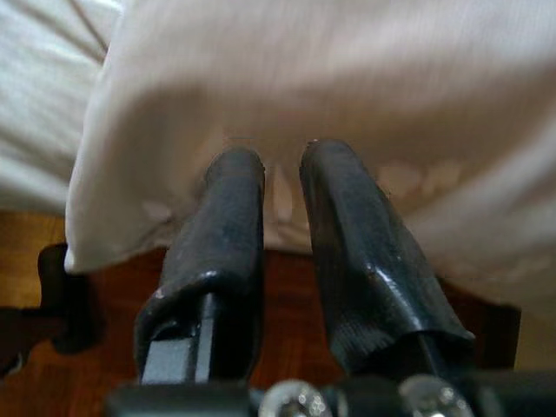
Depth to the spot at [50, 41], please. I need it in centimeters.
21.7cm.
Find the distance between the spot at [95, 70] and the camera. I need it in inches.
8.5in.
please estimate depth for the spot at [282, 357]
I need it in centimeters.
68.7cm.
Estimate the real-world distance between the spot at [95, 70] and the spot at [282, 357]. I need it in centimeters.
61.9cm.
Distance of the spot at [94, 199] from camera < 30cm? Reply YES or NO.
YES.
